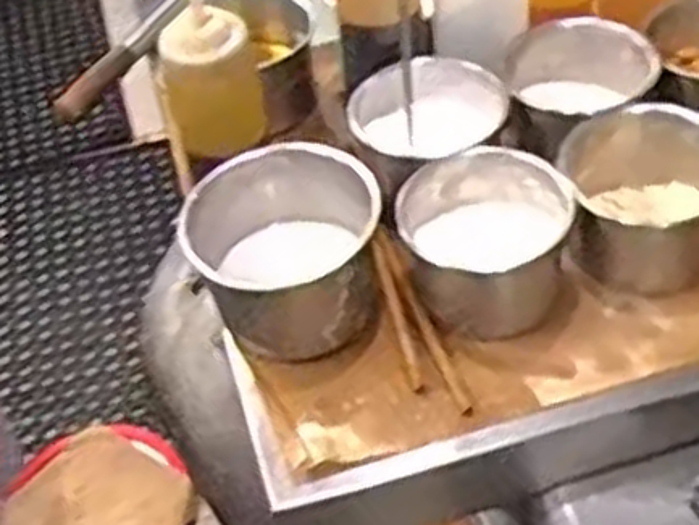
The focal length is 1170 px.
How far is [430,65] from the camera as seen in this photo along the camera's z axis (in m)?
0.909

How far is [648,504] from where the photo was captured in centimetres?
81.8

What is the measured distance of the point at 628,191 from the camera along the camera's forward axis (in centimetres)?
91.8

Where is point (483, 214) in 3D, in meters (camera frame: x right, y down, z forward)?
(0.100, -0.036, 0.875)

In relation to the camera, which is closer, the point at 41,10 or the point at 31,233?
the point at 31,233

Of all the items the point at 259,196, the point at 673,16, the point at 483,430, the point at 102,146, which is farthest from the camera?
the point at 102,146

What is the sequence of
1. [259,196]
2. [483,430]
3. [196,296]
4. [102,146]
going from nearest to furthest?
[483,430] → [259,196] → [196,296] → [102,146]

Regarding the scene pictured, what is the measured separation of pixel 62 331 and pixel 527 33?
123.4 cm

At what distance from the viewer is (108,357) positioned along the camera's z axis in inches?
74.78

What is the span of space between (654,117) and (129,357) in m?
1.217

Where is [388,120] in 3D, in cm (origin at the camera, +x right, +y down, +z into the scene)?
(3.1, -11.2, 92.5)

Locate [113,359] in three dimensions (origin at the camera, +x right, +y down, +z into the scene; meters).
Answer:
(-0.379, 0.156, 1.896)

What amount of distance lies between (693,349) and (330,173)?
11.38 inches

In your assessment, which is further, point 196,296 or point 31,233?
point 31,233

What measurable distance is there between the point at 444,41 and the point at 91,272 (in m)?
1.205

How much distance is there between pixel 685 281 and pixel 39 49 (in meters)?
1.877

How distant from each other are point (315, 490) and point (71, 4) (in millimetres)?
1912

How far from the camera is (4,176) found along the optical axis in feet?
7.137

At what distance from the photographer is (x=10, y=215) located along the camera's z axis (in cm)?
211.2

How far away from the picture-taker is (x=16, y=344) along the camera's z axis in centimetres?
195.6

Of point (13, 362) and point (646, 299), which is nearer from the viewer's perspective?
point (646, 299)

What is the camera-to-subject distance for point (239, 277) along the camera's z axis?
34.99 inches

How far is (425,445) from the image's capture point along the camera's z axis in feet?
2.588
